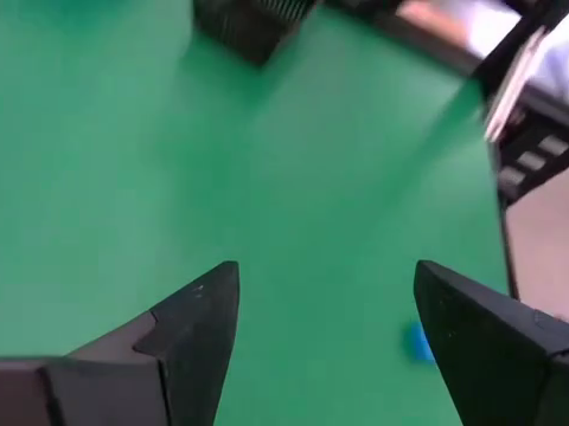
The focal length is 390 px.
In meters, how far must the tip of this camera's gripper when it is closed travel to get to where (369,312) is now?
0.226

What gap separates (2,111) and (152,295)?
0.610ft

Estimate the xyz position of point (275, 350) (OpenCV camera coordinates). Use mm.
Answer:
(-6, 100, 276)

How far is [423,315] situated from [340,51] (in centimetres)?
47.1

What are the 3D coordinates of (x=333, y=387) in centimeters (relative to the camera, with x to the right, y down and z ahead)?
(3.6, 12.7, 27.6)

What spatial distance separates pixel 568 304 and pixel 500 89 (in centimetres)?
137.7

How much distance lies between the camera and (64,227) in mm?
268

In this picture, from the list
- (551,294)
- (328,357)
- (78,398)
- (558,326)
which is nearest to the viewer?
(78,398)

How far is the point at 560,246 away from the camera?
5.487 feet

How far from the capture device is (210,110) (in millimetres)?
371

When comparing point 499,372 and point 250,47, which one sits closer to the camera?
point 499,372

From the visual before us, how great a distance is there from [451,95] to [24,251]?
540mm

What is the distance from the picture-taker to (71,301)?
246 mm

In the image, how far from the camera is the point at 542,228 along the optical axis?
1.686m

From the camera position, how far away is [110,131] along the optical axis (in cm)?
32.1

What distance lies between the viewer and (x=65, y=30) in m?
0.358

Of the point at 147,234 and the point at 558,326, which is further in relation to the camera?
the point at 147,234

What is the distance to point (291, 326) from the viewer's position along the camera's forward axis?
28.9 centimetres

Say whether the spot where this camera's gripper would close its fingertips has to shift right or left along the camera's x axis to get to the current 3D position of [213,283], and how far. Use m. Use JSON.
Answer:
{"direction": "left", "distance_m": 0.028}

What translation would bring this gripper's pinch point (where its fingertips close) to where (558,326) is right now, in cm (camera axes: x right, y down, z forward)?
(3.6, 0.0, -4.3)

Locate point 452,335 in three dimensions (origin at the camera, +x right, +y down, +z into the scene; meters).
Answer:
(0.038, 0.027, 0.085)

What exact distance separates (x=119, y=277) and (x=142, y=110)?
0.157 m

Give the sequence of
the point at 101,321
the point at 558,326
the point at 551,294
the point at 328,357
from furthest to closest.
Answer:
the point at 551,294, the point at 328,357, the point at 101,321, the point at 558,326

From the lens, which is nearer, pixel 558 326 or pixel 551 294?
pixel 558 326

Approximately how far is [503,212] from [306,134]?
25.6 cm

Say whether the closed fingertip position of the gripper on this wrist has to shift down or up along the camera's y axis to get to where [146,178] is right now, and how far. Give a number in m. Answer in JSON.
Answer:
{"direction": "up", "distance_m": 0.048}

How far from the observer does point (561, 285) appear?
1.541 meters
